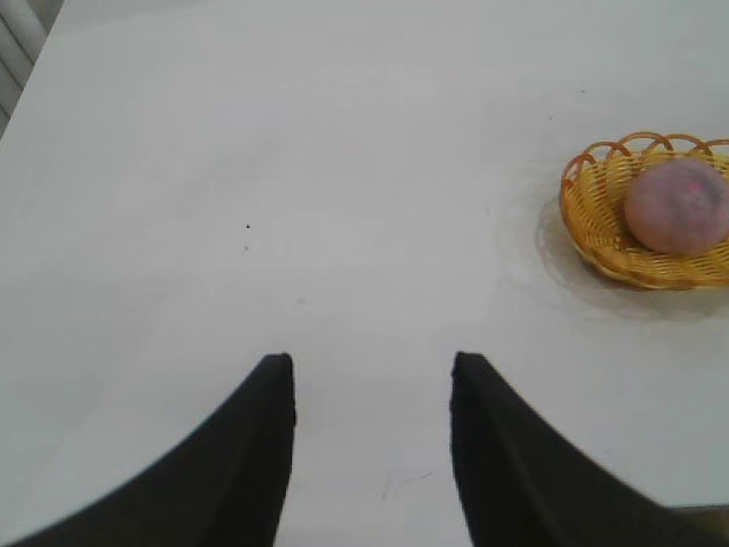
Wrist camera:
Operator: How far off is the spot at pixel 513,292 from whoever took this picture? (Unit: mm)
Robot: ~414mm.
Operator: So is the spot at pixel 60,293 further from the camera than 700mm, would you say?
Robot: No.
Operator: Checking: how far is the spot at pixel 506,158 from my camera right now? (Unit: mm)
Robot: ~488mm.
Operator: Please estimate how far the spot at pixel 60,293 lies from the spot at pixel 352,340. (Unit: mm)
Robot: ~205mm.
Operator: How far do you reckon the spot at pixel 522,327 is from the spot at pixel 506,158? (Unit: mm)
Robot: ~157mm.
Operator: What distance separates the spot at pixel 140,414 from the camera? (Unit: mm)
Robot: ~377mm.
